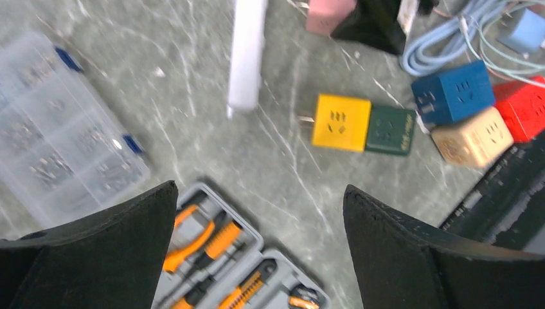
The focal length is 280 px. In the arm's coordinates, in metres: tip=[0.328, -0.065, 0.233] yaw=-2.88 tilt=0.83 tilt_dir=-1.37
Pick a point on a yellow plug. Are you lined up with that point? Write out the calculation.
Yellow plug: at (343, 112)
Going straight down, the gripper lands at: (256, 159)
Offset right in the image: about 0.096 m
Offset up in the image: about 0.058 m
Image right, in the arm's axes = (cos(yaw), sin(yaw)) = (cos(-2.88), sin(-2.88)) = (-0.966, -0.259)
Image up, in the arm's axes = (-sin(yaw), cos(yaw)) = (0.259, -0.966)
Move = offset right * image right + offset up * image up = 0.096 * (-0.966, -0.259) + 0.058 * (0.259, -0.966) = (-0.078, -0.081) m
New position = tip + move = (0.328, -0.065) + (-0.078, -0.081) = (0.250, -0.146) m
Length of the move = sqrt((-0.078)^2 + (-0.081)^2) = 0.112 m
Lined up (within 0.02 m)? 0.112 >= 0.02, so no
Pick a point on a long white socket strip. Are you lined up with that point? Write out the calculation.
Long white socket strip: at (249, 37)
Going straight down, the gripper lands at: (256, 159)
Offset right in the image: about -0.010 m
Offset up in the image: about 0.130 m
Image right, in the arm's axes = (cos(yaw), sin(yaw)) = (cos(-2.88), sin(-2.88)) = (-0.966, -0.259)
Image up, in the arm's axes = (-sin(yaw), cos(yaw)) = (0.259, -0.966)
Move = offset right * image right + offset up * image up = -0.010 * (-0.966, -0.259) + 0.130 * (0.259, -0.966) = (0.043, -0.123) m
New position = tip + move = (0.328, -0.065) + (0.043, -0.123) = (0.371, -0.188) m
Length of the move = sqrt(0.043^2 + (-0.123)^2) = 0.130 m
Lined up (within 0.02 m)? 0.130 >= 0.02, so no
